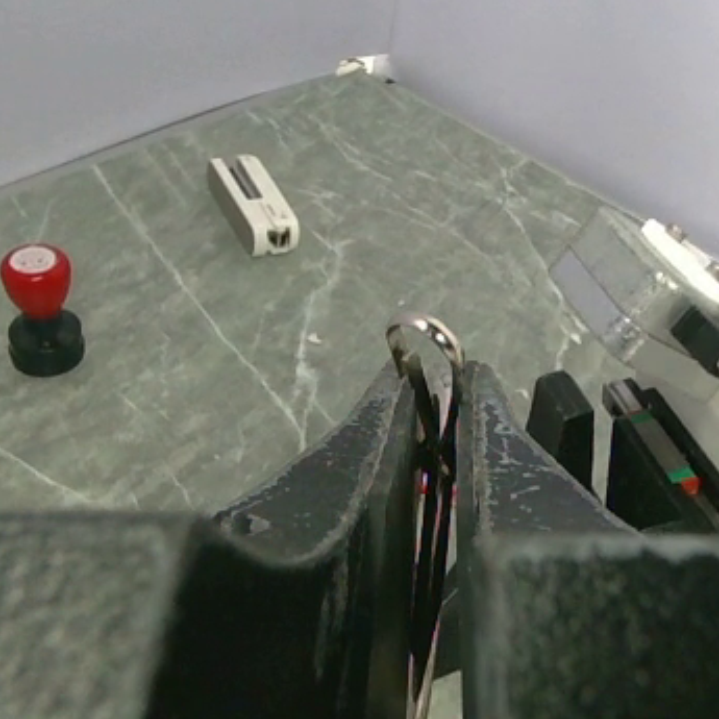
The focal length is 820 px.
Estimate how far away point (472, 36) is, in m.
0.861
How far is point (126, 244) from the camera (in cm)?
58.6
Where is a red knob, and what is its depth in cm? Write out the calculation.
Position in the image: (34, 271)
Edges: (36, 244), (36, 317)
Apparent span = 317 − 244 = 73 px
Real span ≈ 4.1 cm
Depth = focal length × real span ÷ apparent span = 820 × 4.1 ÷ 73 = 46.1 cm
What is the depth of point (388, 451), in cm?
9.9
